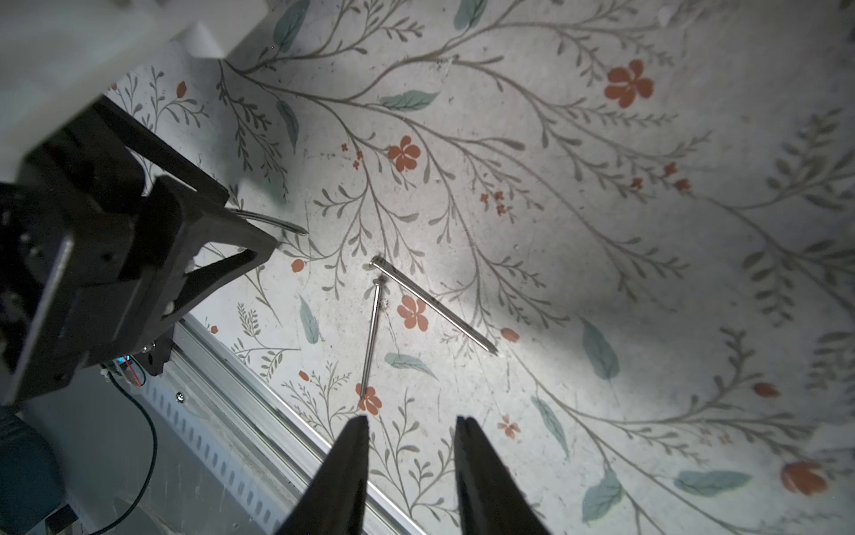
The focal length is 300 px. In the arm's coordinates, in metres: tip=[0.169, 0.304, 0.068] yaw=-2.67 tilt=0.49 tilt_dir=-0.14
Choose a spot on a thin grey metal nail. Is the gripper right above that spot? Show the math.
Thin grey metal nail: pixel (378, 262)
Where the gripper would land: (465, 348)
Offset right in the picture ≈ -0.046 m
Offset up in the picture ≈ 0.037 m
Picture right, in the arm's axes = (cos(yaw), sin(yaw)) = (cos(-2.67), sin(-2.67)) = (-0.891, -0.454)
Picture up, in the arm's axes = (-sin(yaw), cos(yaw)) = (0.454, -0.891)
Move = offset right × picture right + offset up × picture up = -0.046 × (-0.891, -0.454) + 0.037 × (0.454, -0.891) = (0.058, -0.012) m
Target = tip + move = (0.169, 0.304) + (0.058, -0.012) = (0.227, 0.292) m
Length of the move = √(0.058² + (-0.012)²) = 0.059 m
Lined up (within 0.02 m)? 0.059 ≥ 0.02, so no
